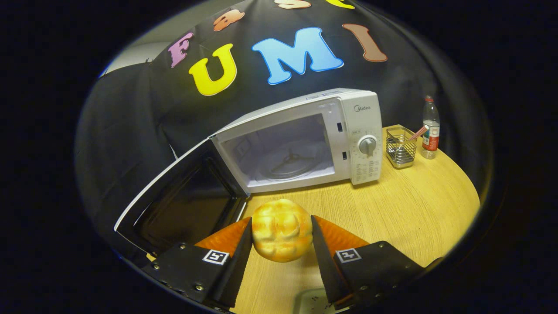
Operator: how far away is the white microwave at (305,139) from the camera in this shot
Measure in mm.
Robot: 545
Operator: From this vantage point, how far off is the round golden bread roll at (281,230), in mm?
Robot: 109
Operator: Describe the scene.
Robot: A gripper with orange and black fingers holds a round, golden, bread-like item above a light wooden table. Behind it is a white microwave with its door open, with a dark mesh basket and a bottle with a red label to its right. Colourful letters are fixed to the black cloth backdrop.
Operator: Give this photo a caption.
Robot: A robot gripper holds a round golden item in front of an open microwave.
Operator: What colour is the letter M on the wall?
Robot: Light blue
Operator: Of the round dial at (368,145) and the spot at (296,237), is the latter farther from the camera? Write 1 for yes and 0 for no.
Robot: 0
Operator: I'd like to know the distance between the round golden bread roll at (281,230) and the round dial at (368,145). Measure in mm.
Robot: 237
